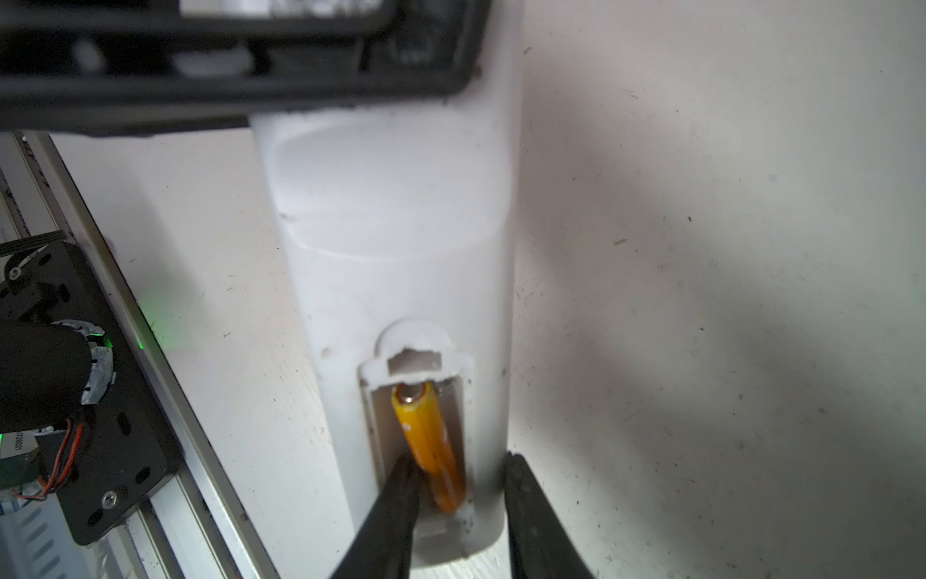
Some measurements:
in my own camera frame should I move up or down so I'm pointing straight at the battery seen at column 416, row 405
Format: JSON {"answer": "up"}
